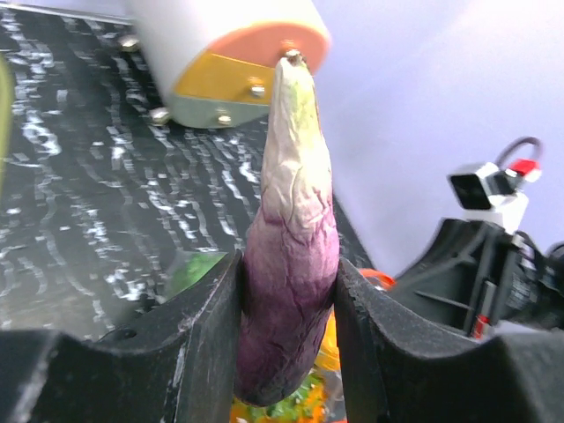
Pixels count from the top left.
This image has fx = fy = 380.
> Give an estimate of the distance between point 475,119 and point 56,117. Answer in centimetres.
68.2 centimetres
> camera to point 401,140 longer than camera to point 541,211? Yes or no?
yes
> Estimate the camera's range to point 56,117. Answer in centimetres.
46.3 centimetres
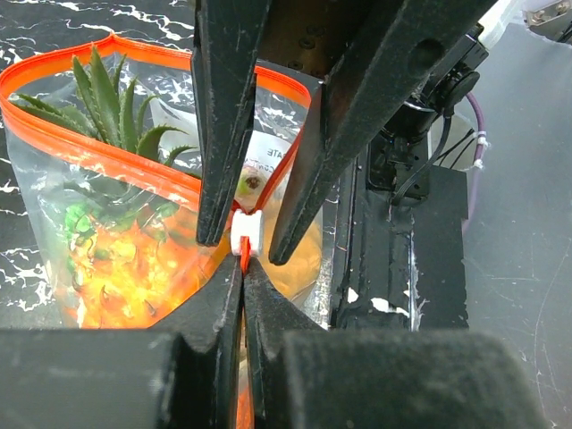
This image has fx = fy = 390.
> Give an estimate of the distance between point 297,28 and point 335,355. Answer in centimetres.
12.2 centimetres
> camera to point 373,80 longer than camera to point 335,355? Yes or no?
yes
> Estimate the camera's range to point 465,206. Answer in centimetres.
44.9 centimetres
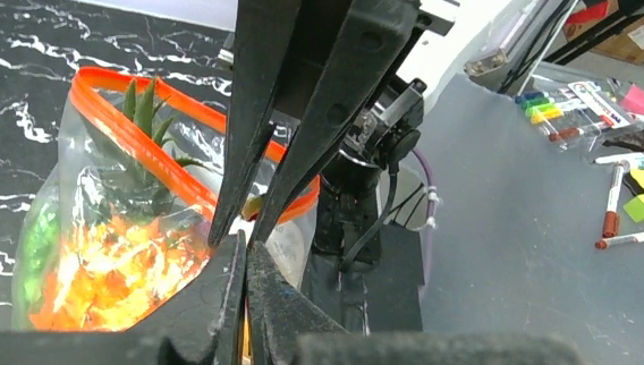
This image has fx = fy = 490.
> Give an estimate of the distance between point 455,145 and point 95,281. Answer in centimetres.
52.0 centimetres
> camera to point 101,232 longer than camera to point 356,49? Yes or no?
yes
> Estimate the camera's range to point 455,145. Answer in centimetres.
64.6 centimetres
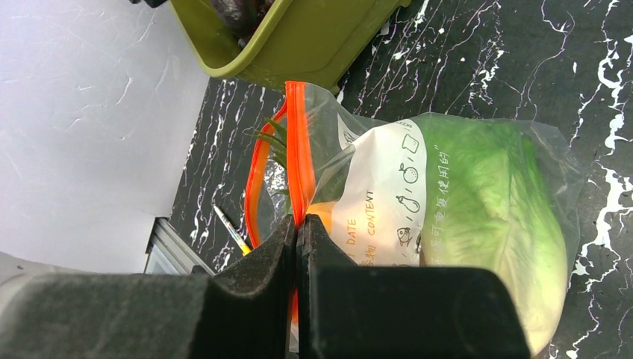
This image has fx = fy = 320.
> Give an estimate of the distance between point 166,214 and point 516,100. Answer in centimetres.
73.0 centimetres
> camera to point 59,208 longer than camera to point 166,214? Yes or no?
no
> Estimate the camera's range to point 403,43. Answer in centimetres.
40.5 centimetres
